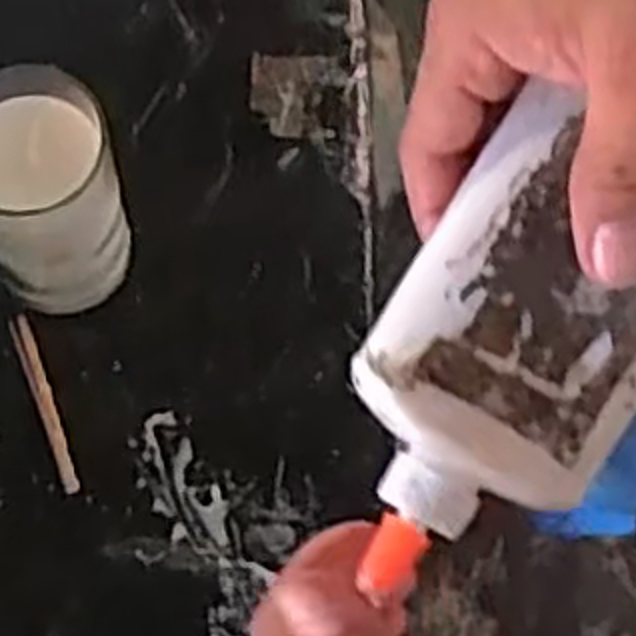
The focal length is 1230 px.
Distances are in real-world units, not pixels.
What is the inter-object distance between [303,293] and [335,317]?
2.0 centimetres

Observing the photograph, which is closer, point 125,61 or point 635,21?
point 635,21

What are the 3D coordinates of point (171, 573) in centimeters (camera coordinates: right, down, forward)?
(-6.8, 11.8, 56.2)

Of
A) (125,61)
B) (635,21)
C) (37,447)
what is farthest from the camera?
(125,61)

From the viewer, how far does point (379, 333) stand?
0.37 meters

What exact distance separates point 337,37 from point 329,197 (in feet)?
0.31

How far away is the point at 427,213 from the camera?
1.259 ft

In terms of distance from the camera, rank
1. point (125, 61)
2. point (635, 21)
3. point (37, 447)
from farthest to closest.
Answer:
1. point (125, 61)
2. point (37, 447)
3. point (635, 21)

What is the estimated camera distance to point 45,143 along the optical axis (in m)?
0.50

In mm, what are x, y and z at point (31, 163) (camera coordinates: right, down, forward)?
(-119, -64, 498)

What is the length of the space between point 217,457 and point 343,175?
0.16m

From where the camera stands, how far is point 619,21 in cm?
33.5

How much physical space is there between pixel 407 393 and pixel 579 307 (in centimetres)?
5.6

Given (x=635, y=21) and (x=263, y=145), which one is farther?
(x=263, y=145)

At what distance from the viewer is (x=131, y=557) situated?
1.842 feet

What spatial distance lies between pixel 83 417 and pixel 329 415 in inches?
4.66

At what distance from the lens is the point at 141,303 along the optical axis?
0.60 m

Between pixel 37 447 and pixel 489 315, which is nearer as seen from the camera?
pixel 489 315

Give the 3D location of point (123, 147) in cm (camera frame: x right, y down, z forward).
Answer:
(-10.1, -8.8, 62.6)

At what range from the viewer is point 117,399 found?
586mm

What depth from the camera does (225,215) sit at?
61.6 cm

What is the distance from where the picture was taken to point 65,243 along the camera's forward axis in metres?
0.51

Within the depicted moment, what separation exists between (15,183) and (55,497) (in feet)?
0.52
